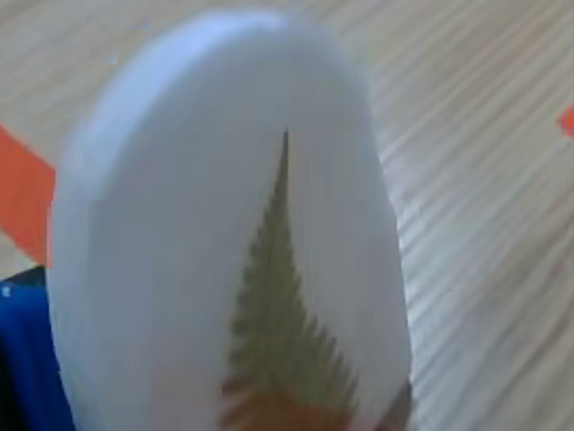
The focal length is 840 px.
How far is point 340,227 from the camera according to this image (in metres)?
0.131

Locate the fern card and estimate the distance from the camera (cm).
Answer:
(244,342), 12.0 cm

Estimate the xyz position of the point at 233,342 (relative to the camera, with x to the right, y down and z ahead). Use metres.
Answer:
(-0.007, 0.017, 0.117)

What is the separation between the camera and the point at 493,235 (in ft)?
0.646

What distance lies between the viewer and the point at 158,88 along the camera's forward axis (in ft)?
0.316

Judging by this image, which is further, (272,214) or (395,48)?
(395,48)

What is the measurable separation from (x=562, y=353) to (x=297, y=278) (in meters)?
0.079

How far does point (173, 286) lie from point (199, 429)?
0.024 meters

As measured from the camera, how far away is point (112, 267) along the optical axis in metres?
0.096

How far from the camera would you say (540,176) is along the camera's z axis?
0.207 metres

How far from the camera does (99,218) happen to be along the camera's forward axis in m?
0.095

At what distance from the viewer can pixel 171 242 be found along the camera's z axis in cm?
10.3

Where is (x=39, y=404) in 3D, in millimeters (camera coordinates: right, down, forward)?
(-27, 21, 97)

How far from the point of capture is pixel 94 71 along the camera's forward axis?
0.245 m

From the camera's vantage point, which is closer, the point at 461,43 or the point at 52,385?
the point at 52,385

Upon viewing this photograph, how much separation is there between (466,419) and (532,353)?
22 millimetres
